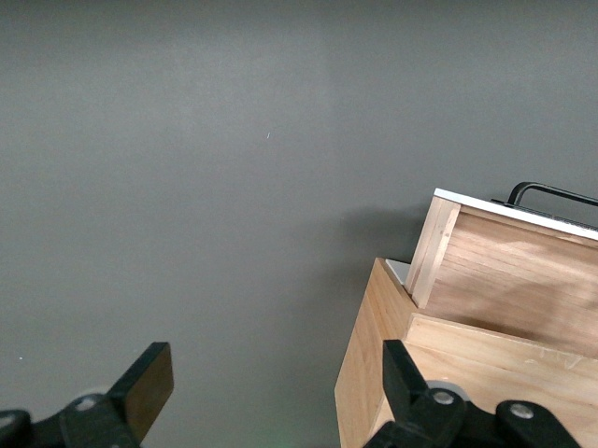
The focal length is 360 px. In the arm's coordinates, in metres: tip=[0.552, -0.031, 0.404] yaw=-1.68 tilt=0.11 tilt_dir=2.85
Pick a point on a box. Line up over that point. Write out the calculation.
Box: at (360, 374)
Spot straight below the gripper: (300, 215)
Error right in the picture ≈ 0.082 m
Error up in the picture ≈ -0.214 m
Picture right, in the arm's axes = (cos(yaw), sin(yaw)) = (cos(-1.68), sin(-1.68)) = (-0.109, -0.994)
Picture up, in the arm's axes = (-sin(yaw), cos(yaw)) = (0.994, -0.109)
Move = error right × picture right + error up × picture up = 0.082 × (-0.109, -0.994) + (-0.214) × (0.994, -0.109) = (-0.222, -0.058) m
Goal = tip + move = (0.552, -0.031) + (-0.222, -0.058) = (0.330, -0.089) m
Distance to move = √((-0.222)² + (-0.058)²) = 0.229 m
Lined up before moving (within 0.02 m)? 0.229 ≥ 0.02, so no
